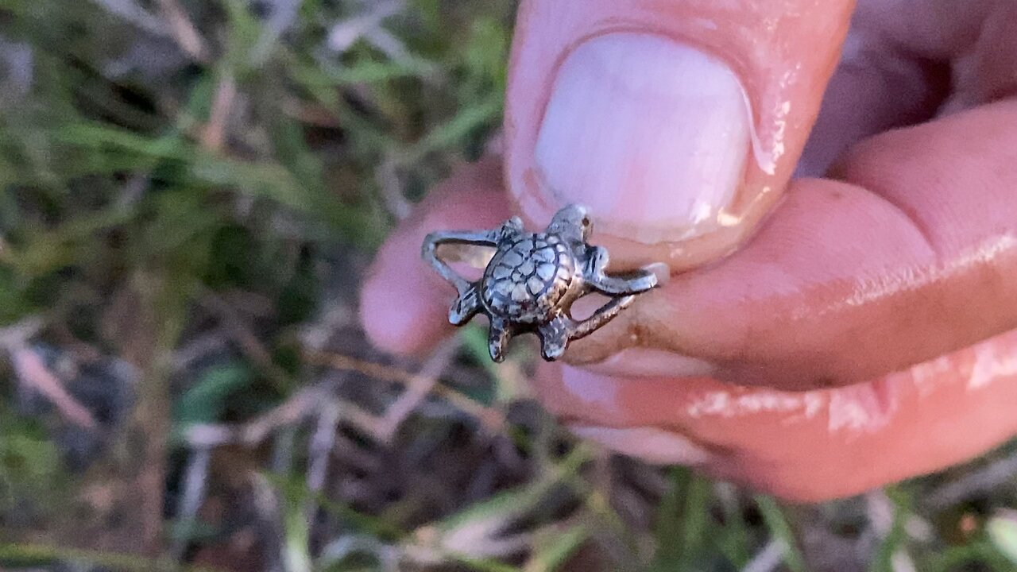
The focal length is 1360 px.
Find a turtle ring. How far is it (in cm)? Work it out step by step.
Position in the image: (533, 280)
Edges: (425, 260), (655, 286)
Size in the image = √((655 − 425)² + (286 − 260)²) = 231 px
Real size ≈ 1.8 cm
Depth = focal length × real size / size in the image = 1360 × 1.8 / 231 = 10.6 cm
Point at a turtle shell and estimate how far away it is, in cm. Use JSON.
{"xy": [527, 277], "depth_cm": 10.6}
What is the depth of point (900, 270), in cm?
10.8
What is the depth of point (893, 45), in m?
0.151
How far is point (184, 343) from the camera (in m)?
0.158
